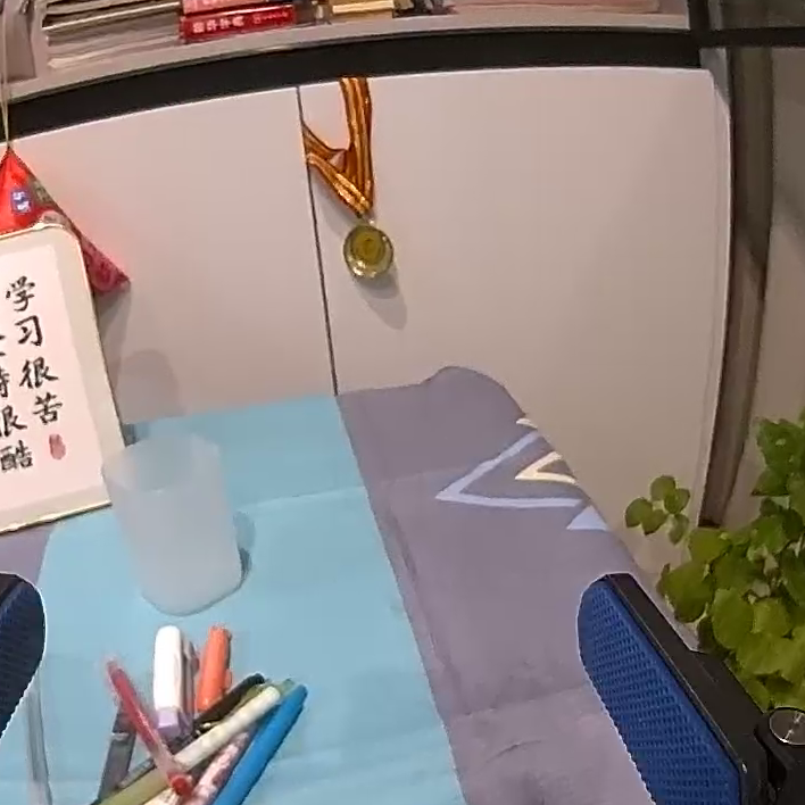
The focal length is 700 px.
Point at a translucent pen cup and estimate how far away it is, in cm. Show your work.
Position in the image: (202, 557)
Endpoints: (152, 436), (204, 606)
Size in pixels = sqrt((204 - 152)**2 + (606 - 436)**2) = 178 px
Real size ~ 11.4 cm
Depth = focal length * real size / size in pixels = 700 * 11.4 / 178 = 44.8 cm
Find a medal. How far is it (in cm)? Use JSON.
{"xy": [348, 172], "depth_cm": 76.8}
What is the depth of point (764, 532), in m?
0.488
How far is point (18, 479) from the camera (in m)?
0.536
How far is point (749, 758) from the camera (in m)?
0.063
